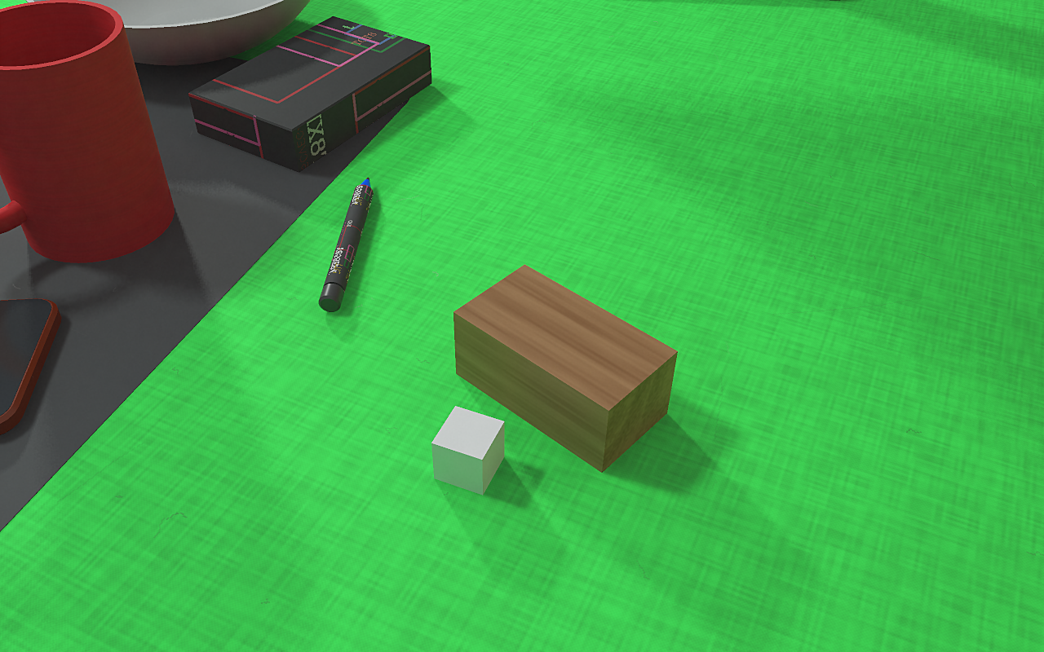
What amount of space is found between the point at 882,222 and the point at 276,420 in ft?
0.99

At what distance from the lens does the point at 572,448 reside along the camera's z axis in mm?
348

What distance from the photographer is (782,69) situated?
584mm

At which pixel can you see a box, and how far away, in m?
(311, 91), 0.500 m

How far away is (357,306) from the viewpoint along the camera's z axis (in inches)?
16.12

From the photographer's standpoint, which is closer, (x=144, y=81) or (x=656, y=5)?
(x=144, y=81)

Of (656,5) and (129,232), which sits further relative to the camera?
(656,5)

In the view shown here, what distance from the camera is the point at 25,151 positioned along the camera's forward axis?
39.0 cm

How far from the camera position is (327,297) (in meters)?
0.40

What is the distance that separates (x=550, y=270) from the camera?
430mm

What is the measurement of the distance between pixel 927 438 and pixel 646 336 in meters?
0.12

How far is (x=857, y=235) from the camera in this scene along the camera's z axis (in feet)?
1.49

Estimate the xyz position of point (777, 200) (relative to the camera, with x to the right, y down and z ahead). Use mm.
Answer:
(129, -64, 476)

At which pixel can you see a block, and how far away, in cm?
(564, 365), 33.6 cm

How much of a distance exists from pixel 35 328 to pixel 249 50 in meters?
0.27

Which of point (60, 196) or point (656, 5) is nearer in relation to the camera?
point (60, 196)

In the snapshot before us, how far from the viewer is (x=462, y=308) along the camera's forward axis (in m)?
0.36

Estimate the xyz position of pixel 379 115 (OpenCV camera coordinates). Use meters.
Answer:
(-0.080, -0.118, 0.528)

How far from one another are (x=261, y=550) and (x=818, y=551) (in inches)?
7.37
